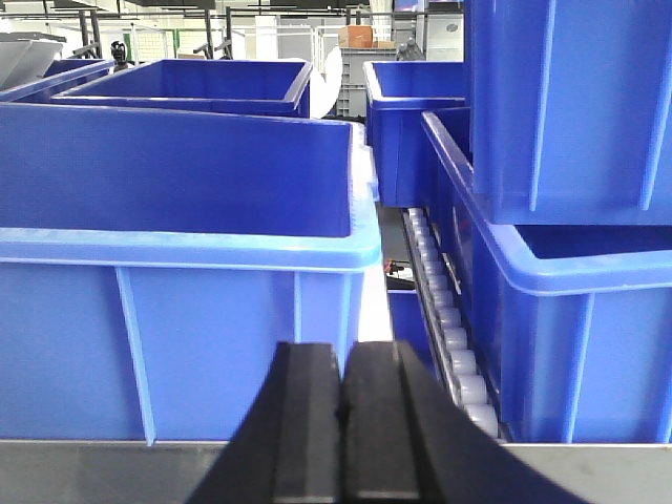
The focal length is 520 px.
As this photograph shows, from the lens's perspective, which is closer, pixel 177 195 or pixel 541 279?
pixel 541 279

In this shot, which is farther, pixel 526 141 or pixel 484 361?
pixel 484 361

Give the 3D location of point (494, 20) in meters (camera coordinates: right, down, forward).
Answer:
(0.092, -0.125, 0.306)

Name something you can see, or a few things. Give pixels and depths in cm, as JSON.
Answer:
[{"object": "crate", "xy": [180, 273], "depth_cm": 29.5}]

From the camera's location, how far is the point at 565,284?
0.31 meters

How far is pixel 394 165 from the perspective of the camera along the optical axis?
0.81 metres

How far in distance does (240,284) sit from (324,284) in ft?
0.16

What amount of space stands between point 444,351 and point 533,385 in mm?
167

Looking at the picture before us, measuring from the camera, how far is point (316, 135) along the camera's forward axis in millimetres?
569

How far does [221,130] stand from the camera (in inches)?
22.51

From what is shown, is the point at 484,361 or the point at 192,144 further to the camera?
the point at 192,144

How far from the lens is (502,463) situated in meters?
0.07

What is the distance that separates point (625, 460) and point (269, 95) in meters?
0.89

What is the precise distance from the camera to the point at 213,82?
3.466ft

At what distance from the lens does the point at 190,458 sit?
1.159 ft

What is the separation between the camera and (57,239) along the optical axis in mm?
284

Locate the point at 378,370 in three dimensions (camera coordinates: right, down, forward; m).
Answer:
(0.008, 0.026, 0.101)
